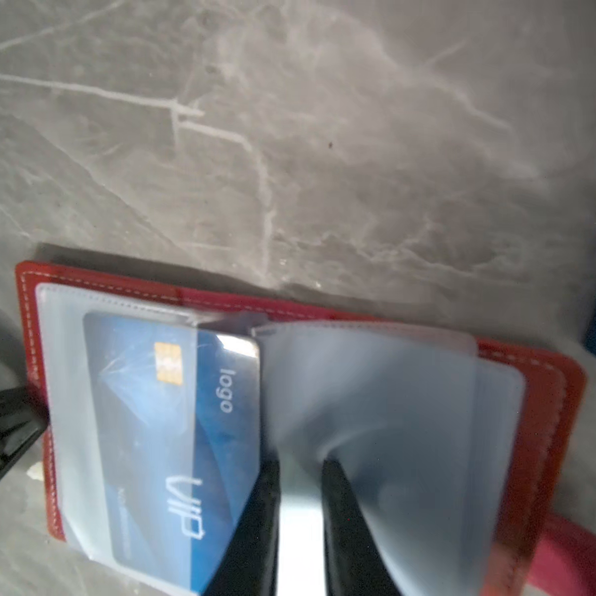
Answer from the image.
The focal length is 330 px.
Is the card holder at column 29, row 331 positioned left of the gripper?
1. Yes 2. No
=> 1
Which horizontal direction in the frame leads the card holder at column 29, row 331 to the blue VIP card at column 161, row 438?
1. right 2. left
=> 1
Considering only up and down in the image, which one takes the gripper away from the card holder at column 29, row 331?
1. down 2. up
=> 1
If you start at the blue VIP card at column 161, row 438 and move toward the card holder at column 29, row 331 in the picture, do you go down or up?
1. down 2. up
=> 2
